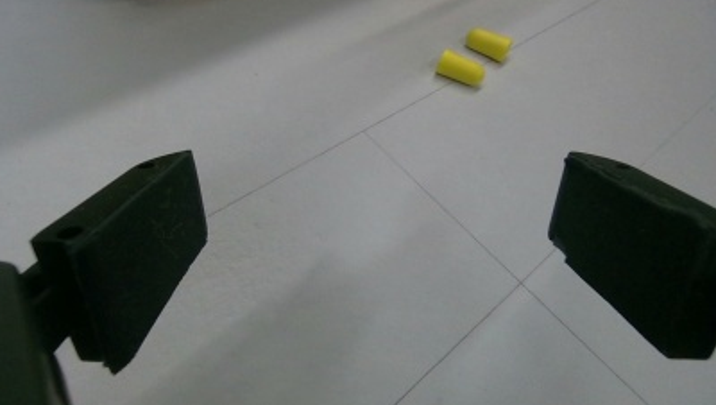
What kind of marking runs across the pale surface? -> Thin, dark straight lines
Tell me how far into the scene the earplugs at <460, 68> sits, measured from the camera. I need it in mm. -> Its depth is about 198 mm.
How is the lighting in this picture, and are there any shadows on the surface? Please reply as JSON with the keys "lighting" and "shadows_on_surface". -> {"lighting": "dim", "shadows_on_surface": true}
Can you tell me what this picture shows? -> Two dark gripper fingers are held open above a pale, lined surface, with two small yellow foam earplugs lying near the top.
